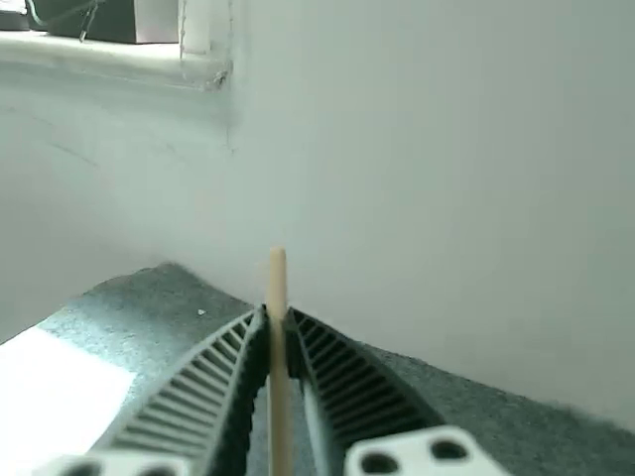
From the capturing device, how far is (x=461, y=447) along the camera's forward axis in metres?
0.073

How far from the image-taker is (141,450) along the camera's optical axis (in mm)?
76

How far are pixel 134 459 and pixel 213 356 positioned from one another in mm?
31

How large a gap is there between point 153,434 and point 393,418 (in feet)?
0.140

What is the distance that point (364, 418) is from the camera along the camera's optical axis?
8.3 centimetres

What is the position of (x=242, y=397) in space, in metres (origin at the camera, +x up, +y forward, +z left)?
(-0.035, 0.097, 0.014)

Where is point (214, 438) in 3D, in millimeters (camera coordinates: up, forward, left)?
(-35, 79, 16)

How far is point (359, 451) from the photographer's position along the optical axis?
0.071m

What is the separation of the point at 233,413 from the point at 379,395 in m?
0.029

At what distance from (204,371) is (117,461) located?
0.028 meters

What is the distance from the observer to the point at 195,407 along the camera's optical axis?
8.7cm

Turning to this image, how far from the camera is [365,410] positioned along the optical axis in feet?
0.278

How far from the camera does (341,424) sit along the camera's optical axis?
8.2 centimetres

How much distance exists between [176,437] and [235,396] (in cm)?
1.5

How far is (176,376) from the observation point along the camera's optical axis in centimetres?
9.4

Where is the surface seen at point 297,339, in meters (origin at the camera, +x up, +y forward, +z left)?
(-0.026, 0.111, 0.003)

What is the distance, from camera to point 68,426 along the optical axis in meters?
0.353
